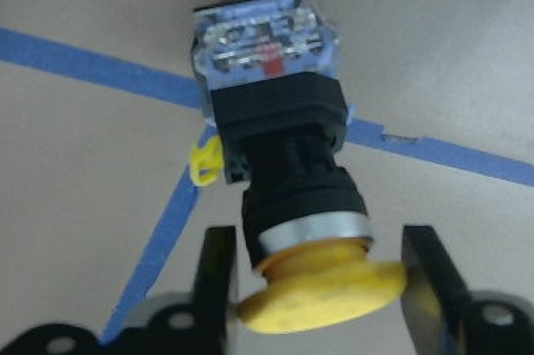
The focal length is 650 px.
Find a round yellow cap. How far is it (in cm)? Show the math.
Pixel: (323, 281)
Opposite edges: (245, 299), (403, 267)
Apparent size = sqrt((403 - 245)^2 + (299 - 267)^2) = 161 px
Real size ≈ 3.4 cm
Depth = focal length * real size / apparent size = 650 * 3.4 / 161 = 13.7 cm
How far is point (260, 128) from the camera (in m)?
0.155
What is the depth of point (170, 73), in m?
0.184
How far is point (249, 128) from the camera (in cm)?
15.6
